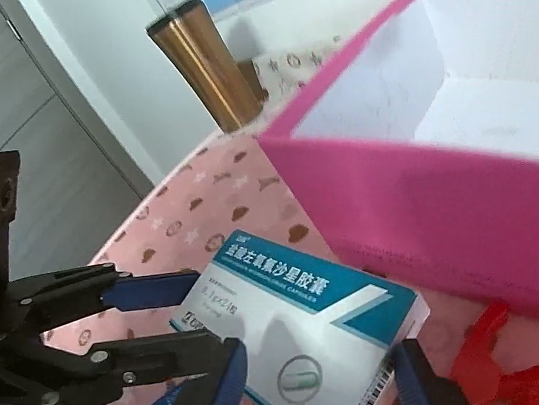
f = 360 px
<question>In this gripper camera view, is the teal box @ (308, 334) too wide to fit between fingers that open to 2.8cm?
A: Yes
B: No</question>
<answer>A</answer>
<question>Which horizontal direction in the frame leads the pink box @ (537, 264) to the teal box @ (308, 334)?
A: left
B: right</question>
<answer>A</answer>
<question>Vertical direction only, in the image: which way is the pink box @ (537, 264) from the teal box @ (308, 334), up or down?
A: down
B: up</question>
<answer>B</answer>
